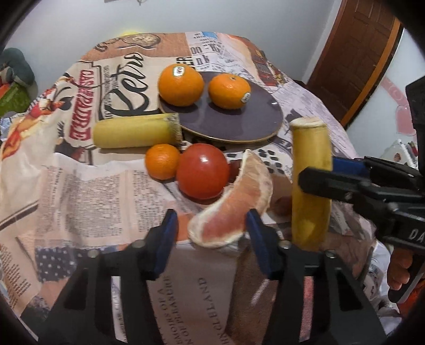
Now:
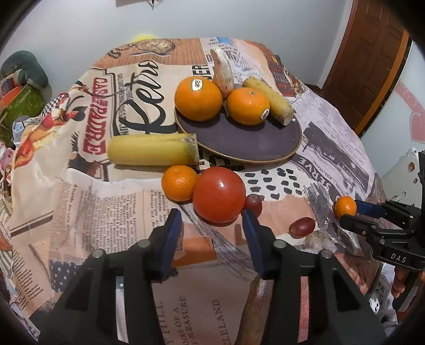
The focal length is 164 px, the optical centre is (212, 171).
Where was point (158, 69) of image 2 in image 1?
[143, 61]
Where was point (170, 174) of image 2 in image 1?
[153, 152]
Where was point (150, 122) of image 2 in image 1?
[134, 108]
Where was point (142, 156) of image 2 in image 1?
[126, 137]
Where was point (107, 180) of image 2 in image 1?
[92, 163]
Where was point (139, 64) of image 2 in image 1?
[125, 56]
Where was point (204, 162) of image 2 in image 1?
[186, 143]
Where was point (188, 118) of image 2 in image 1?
[171, 104]
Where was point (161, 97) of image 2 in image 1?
[145, 86]
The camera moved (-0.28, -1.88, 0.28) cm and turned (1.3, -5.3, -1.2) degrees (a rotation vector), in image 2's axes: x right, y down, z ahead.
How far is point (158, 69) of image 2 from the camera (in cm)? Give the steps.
Match in image 1: (143, 61)
Lens distortion: too large to triangulate
Estimated depth ≈ 31.8 cm
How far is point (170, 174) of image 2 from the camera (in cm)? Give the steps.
Match in image 1: (153, 152)
Lens distortion: small
Corrected for the turn = (153, 152) rotated by (-1.3, 5.3, 1.2) degrees = (170, 155)
Parallax in y = 155 − 174 = -19 px
Pixels from centre = 155 − 171 = -16 px
Depth = (focal length × move down − pixels from centre × move ahead) ÷ parallax = (164 × (-1.88) − (-16) × 0.28) ÷ (-19) = (-308.32 − (-4.48)) ÷ (-19) = -303.84 ÷ (-19) = 16.0 cm
